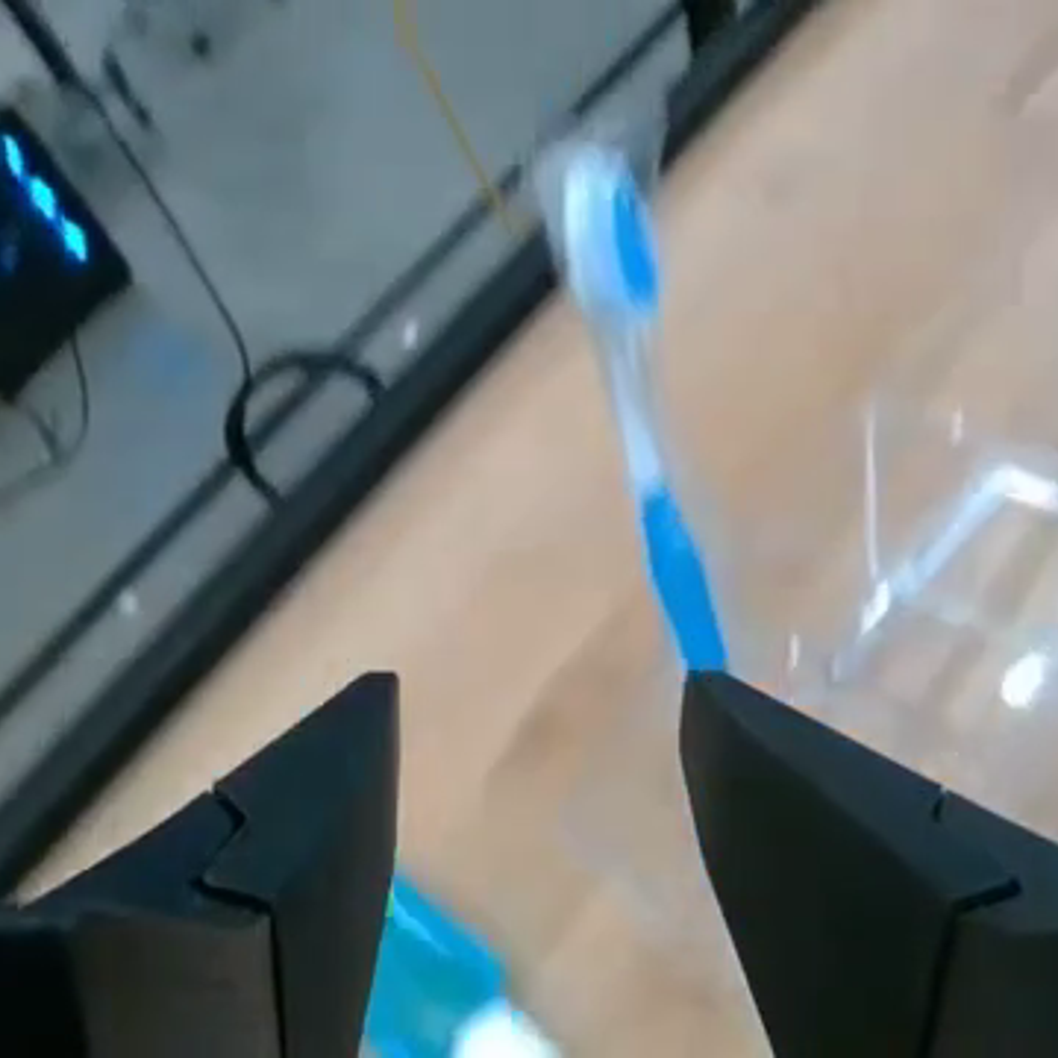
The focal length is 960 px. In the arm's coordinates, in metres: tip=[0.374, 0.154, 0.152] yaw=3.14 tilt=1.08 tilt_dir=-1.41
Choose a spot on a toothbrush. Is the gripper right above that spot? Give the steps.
Toothbrush: at (601, 201)
Spot straight below the gripper: (696, 1037)
Error right in the picture: about 0.018 m, after correcting for the viewing angle (in raw pixels, the point is left of the landing spot)
Error up in the picture: about 0.105 m
Picture right, in the arm's axes = (cos(yaw), sin(yaw)) = (cos(3.14), sin(3.14)) = (-1.000, 0.002)
Picture up, in the arm's axes = (-sin(yaw), cos(yaw)) = (-0.002, -1.000)
Move = error right * picture right + error up * picture up = 0.018 * (-1.000, 0.002) + 0.105 * (-0.002, -1.000) = (-0.018, -0.105) m
Target = tip + move = (0.374, 0.154) + (-0.018, -0.105) = (0.356, 0.049) m
Distance to move = sqrt((-0.018)^2 + (-0.105)^2) = 0.107 m
Lined up (within 0.02 m)? 0.107 >= 0.02, so no
